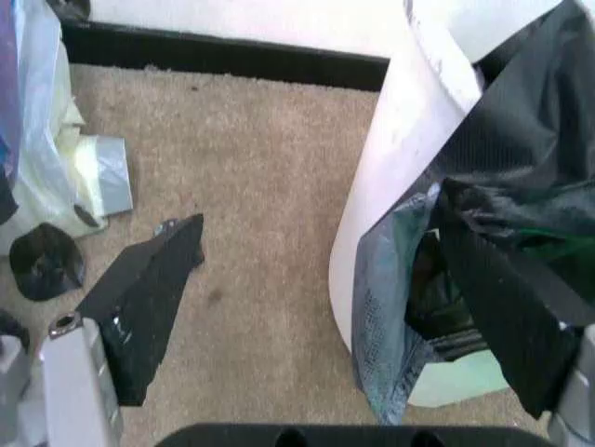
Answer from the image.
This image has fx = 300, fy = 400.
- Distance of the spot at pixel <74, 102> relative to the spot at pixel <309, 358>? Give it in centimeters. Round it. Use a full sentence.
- The Euclidean distance from the spot at pixel <309, 358> to the spot at pixel <74, 102> measures 42 centimeters.
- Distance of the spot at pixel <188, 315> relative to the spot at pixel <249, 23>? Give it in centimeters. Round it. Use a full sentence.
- The Euclidean distance from the spot at pixel <249, 23> to the spot at pixel <188, 315> measures 35 centimeters.
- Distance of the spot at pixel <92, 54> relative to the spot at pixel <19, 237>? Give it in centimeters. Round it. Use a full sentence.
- The Euclidean distance from the spot at pixel <19, 237> to the spot at pixel <92, 54> measures 26 centimeters.
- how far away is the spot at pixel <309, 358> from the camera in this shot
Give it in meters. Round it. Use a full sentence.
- In this image, the depth of the spot at pixel <309, 358> is roughly 0.35 meters.
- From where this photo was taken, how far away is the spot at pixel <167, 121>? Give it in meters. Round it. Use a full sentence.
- From where the picture was taken, the spot at pixel <167, 121> is about 0.45 meters away.
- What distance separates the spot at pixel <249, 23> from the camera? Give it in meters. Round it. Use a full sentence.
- In camera coordinates, the spot at pixel <249, 23> has a depth of 0.48 meters.
